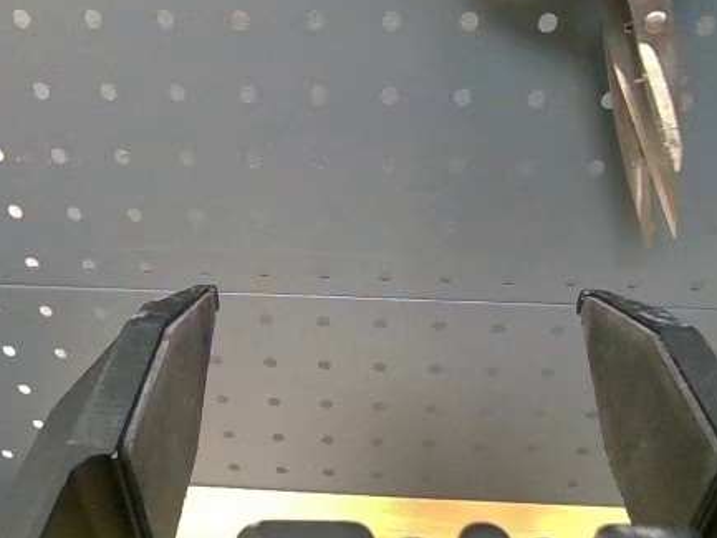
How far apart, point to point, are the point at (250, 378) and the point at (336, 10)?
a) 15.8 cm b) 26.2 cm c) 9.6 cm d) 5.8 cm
a
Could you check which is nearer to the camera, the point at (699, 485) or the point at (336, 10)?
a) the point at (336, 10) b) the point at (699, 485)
b
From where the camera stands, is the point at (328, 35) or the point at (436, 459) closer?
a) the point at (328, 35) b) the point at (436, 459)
a
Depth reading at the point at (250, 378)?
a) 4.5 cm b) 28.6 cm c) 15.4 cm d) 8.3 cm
b
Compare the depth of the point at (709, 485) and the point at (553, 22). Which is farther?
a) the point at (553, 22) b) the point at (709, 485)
a
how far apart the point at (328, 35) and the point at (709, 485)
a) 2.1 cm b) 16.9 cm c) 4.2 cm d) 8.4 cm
b
